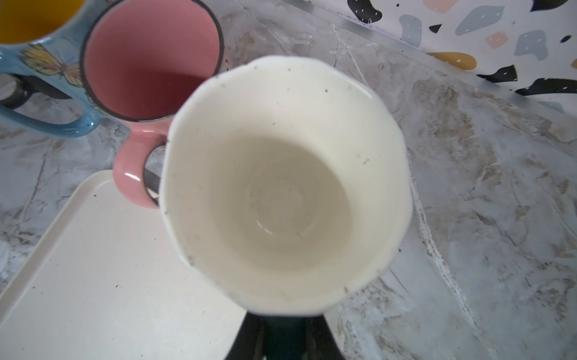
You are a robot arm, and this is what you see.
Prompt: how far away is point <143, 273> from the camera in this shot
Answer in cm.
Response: Roughly 20.5 cm.

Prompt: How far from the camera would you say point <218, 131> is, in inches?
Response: Estimated at 3.3 in.

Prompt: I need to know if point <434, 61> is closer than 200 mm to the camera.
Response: No

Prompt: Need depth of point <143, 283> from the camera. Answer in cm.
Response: Somewhere near 20.3 cm.

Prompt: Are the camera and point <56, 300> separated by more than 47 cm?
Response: No

